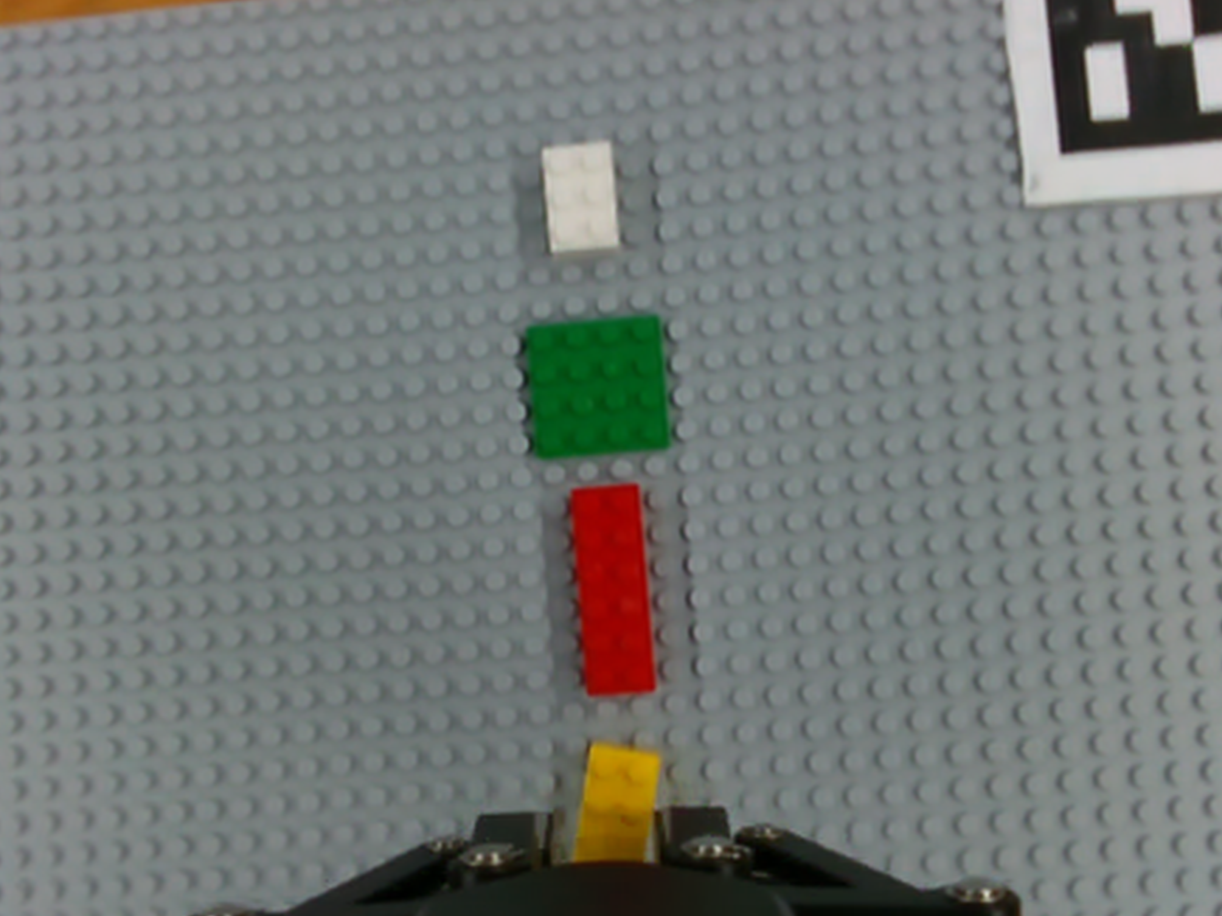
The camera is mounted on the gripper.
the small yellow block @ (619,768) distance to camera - 0.289 meters
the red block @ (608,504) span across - 0.015 meters
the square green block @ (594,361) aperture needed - 0.031 meters
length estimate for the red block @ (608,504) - 0.046 meters
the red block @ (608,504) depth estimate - 0.289 meters
